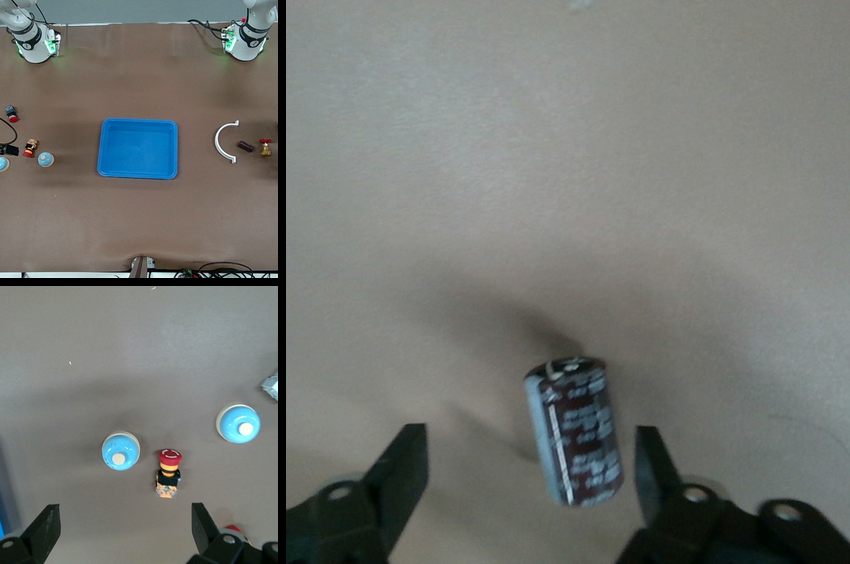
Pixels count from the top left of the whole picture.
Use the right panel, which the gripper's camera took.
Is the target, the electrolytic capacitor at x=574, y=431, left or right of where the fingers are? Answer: right
